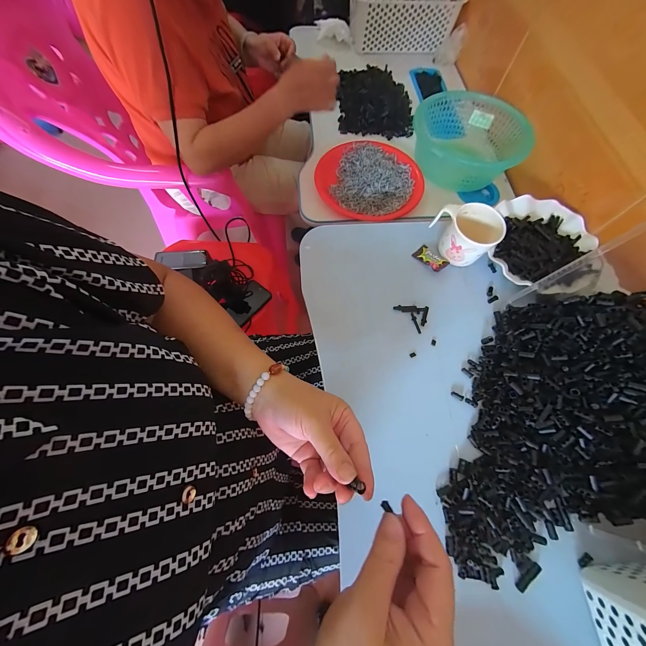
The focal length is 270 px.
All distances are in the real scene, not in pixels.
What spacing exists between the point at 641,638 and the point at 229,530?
38.7 cm

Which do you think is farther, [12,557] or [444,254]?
[444,254]

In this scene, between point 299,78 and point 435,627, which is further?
point 299,78

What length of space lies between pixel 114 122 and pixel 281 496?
3.868 ft

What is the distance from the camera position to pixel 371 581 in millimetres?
173

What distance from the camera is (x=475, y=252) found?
0.40 meters

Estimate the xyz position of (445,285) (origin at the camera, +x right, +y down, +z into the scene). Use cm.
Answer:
(19.7, -6.1, 43.7)

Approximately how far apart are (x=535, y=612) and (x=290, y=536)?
31.2 cm

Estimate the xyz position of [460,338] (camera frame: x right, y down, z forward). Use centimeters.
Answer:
(20.9, 2.4, 41.3)

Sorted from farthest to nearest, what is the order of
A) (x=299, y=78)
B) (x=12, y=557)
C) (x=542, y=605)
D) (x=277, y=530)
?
(x=299, y=78), (x=277, y=530), (x=542, y=605), (x=12, y=557)

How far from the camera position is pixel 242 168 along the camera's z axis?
81.5cm

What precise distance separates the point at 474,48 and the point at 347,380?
0.97 meters

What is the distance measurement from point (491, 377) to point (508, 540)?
19.1 cm

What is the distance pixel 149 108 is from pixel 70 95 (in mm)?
434

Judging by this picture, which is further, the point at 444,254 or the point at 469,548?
the point at 444,254

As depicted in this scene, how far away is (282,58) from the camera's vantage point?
0.70 m

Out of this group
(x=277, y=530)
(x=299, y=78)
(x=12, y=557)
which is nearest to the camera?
(x=12, y=557)

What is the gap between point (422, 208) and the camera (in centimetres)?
56.3

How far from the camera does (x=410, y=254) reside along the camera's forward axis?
0.46 meters

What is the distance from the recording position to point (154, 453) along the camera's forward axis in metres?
0.20

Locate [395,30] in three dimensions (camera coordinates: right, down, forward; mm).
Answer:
(201, -815, 758)

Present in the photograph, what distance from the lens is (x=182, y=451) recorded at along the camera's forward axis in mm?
213

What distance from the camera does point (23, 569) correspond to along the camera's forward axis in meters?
0.14
